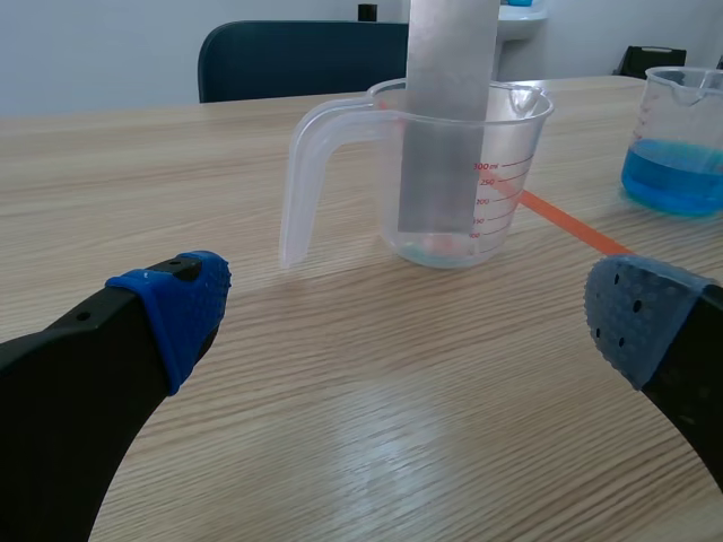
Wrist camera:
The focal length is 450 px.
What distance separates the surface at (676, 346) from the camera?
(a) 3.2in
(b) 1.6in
(a)
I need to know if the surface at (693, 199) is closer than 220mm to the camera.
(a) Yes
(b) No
(b)
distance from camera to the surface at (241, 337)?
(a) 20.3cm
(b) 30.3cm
(a)
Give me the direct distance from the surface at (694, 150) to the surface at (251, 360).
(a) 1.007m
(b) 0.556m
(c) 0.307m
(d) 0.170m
(c)
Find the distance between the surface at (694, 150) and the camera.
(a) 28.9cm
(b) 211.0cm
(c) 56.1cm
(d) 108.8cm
(a)
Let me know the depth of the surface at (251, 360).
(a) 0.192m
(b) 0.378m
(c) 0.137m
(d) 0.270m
(a)
